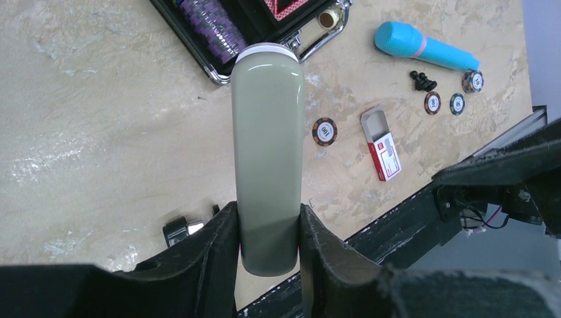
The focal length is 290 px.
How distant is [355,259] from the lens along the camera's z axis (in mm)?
77

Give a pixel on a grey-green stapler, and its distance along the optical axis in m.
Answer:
(267, 132), 0.108 m

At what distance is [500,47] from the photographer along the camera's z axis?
0.563 meters

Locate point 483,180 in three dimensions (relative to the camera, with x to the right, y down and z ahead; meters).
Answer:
(0.127, 0.012, 0.180)

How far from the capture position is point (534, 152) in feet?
0.522

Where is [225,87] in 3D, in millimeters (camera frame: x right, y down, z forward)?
(-69, -86, 333)

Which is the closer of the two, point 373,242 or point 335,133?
point 335,133

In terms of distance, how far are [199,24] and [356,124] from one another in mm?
252

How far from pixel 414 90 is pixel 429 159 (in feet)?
0.412

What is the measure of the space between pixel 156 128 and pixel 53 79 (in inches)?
3.83

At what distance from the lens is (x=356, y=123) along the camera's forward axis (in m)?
0.422

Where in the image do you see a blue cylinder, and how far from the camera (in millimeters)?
(423, 46), 414 millimeters

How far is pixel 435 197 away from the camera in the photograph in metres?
0.506

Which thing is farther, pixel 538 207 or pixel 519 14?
pixel 519 14

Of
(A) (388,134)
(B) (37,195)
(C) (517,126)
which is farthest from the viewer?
(C) (517,126)

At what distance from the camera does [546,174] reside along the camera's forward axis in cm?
18.7

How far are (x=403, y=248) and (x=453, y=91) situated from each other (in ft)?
0.972

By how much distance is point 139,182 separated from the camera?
0.992 ft

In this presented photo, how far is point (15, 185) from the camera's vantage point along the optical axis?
0.258m
